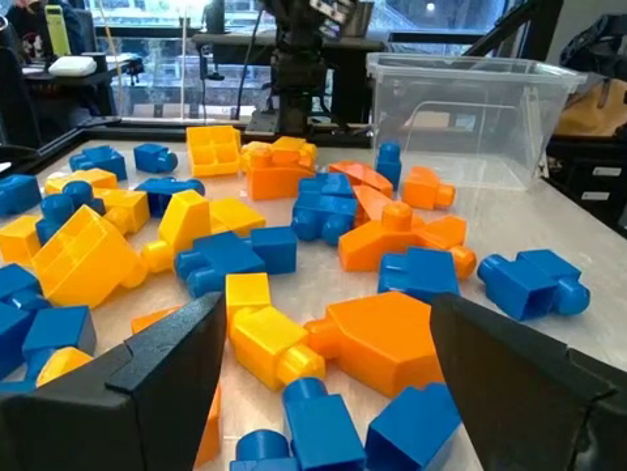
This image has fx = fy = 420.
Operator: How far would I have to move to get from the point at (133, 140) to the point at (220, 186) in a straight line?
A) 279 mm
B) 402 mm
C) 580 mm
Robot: A
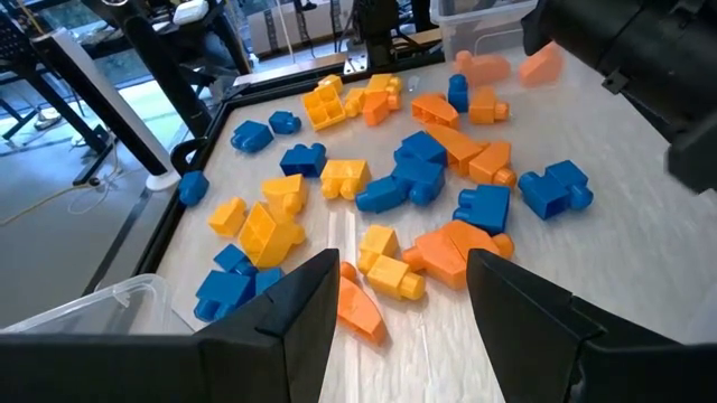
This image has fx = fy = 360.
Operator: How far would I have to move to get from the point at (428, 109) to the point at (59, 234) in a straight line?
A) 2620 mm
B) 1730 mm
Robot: A
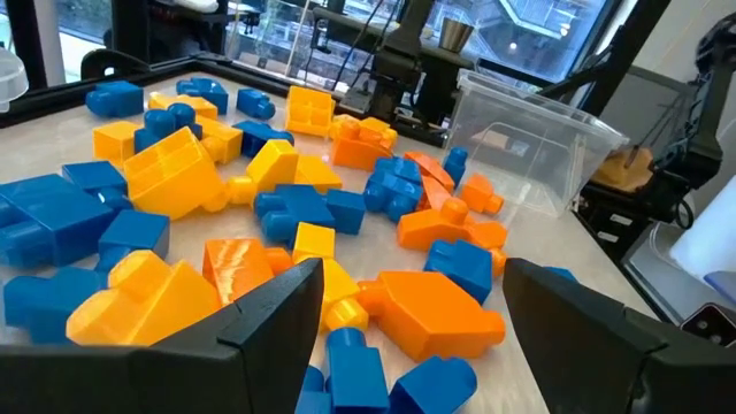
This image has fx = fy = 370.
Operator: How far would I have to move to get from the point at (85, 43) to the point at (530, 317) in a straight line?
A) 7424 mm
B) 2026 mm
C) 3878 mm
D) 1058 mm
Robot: C
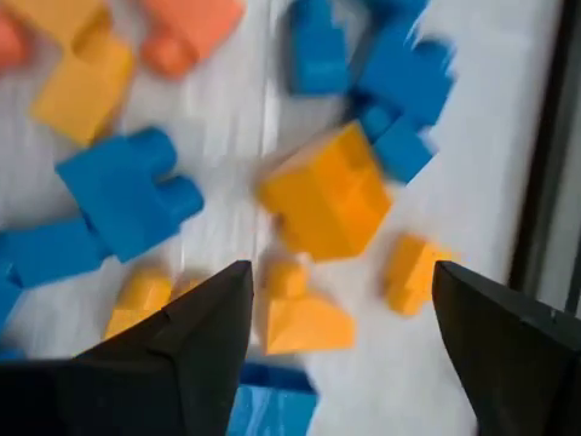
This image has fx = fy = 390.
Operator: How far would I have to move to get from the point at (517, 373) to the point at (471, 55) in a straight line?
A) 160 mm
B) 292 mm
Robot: B
